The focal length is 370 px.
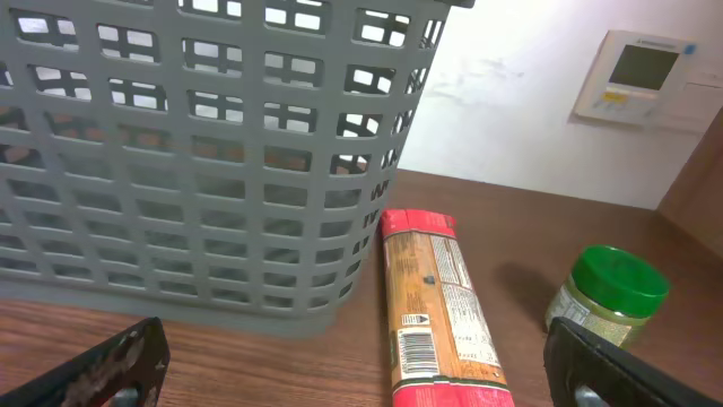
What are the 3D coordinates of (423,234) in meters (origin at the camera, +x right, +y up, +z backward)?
(0.071, -0.035, -0.403)

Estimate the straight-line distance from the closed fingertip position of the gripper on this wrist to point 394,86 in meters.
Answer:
0.125

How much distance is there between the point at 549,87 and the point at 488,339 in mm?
429

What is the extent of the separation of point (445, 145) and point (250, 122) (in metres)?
0.474

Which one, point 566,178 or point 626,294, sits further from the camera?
point 566,178

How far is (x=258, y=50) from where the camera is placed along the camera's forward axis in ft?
0.518

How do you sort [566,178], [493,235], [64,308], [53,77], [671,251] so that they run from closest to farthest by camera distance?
[53,77] → [64,308] → [493,235] → [671,251] → [566,178]

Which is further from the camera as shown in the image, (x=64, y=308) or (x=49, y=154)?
(x=64, y=308)

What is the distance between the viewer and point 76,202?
0.721 ft

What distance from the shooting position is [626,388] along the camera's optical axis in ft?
0.218

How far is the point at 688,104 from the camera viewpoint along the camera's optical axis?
0.556 m

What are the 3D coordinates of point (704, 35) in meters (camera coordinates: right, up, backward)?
(0.483, 0.232, -0.509)

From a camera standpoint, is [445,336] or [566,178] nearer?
[445,336]

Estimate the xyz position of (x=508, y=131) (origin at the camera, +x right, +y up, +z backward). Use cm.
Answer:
(24.4, 11.4, -59.1)

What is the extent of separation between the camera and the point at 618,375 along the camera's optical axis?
0.068 metres

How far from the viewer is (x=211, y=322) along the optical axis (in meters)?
0.289

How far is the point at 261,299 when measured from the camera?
10.43 inches

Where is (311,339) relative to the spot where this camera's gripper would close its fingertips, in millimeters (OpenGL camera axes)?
(-38, -78, -205)

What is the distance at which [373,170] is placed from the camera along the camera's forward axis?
212mm

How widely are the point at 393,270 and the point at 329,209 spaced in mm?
160

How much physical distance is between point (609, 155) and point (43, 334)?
751mm

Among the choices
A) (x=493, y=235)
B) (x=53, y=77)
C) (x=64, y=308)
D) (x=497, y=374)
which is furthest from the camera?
(x=493, y=235)

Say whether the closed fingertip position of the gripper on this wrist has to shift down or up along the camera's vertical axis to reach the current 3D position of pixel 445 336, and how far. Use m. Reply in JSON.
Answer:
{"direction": "down", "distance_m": 0.069}

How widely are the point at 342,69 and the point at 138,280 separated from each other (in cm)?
21.6

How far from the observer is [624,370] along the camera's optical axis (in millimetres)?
67

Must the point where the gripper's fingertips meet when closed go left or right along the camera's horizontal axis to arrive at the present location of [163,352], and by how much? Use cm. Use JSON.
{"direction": "left", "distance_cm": 5.0}

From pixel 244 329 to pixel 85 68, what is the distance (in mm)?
209
